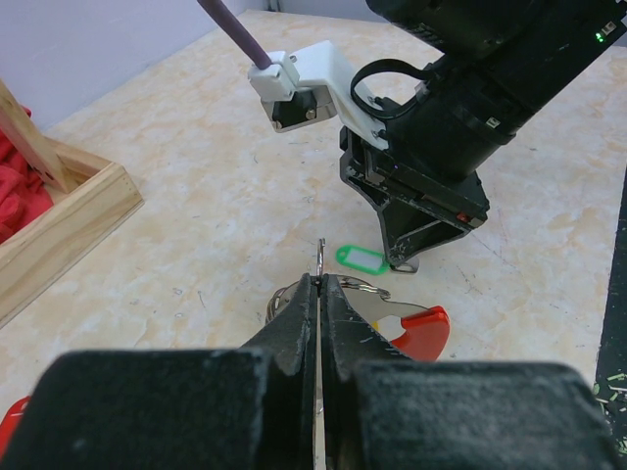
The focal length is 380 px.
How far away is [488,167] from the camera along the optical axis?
0.396 m

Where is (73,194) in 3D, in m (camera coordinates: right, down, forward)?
(-0.229, -0.039, 0.355)

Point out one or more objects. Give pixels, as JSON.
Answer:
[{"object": "keyring", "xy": [364, 284]}]

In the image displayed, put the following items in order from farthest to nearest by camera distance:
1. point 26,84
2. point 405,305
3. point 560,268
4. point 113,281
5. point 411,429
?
1. point 26,84
2. point 113,281
3. point 560,268
4. point 405,305
5. point 411,429

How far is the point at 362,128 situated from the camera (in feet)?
0.676

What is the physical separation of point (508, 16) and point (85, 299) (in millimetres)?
370

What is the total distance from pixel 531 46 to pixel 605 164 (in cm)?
28.6

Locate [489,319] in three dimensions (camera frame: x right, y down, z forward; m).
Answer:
(0.128, 0.063, 0.285)

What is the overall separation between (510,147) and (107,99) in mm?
584

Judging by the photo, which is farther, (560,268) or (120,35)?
(120,35)

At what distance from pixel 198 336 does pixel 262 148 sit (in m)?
0.246

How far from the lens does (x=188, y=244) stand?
37.0 cm

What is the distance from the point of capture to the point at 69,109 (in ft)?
1.884

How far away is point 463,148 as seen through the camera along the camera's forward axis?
211 mm

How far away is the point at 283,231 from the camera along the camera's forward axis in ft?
1.206

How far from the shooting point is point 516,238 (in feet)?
1.089

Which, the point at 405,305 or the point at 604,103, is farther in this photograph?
the point at 604,103

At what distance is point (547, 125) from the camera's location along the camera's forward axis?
1.417 feet
